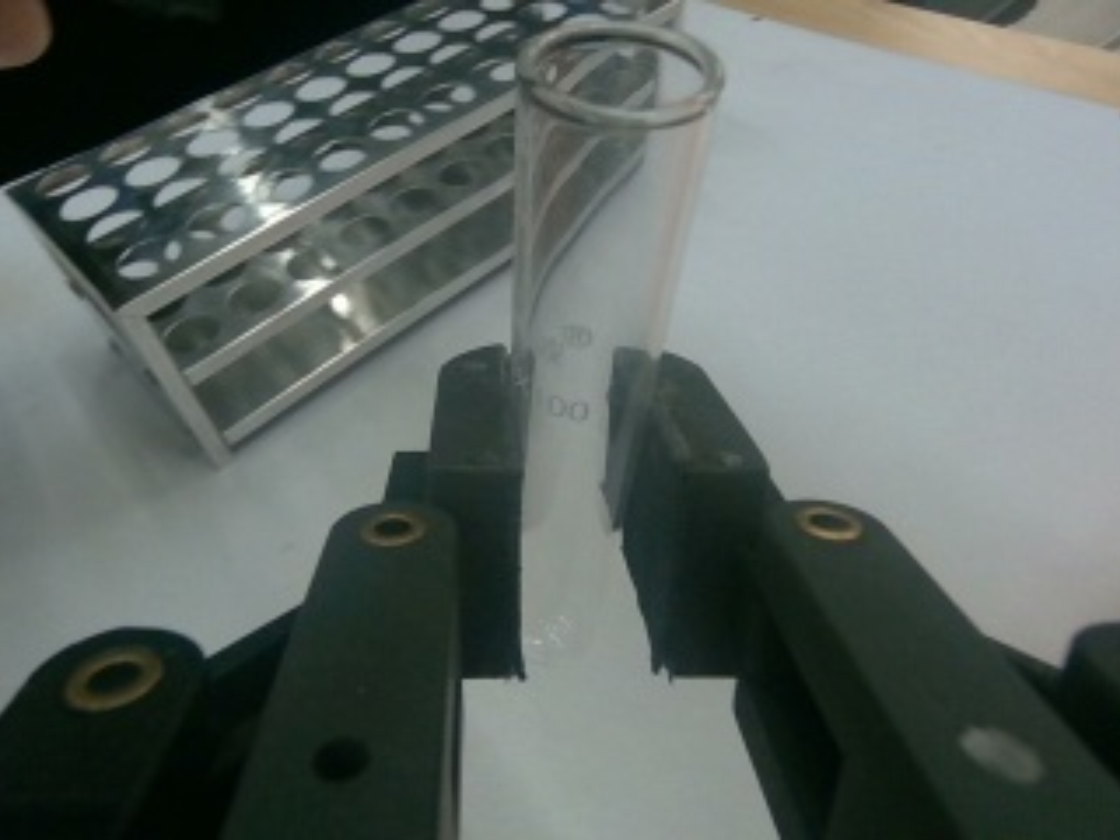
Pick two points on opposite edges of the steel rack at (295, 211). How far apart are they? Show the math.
Real span: about 11.1 cm
Opposite edges: (311, 52), (474, 280)
Apparent span = sqrt((474 - 311)^2 + (280 - 52)^2) = 280 px
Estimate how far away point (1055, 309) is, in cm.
26.3
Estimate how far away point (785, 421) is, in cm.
24.6
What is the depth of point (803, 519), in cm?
7.4
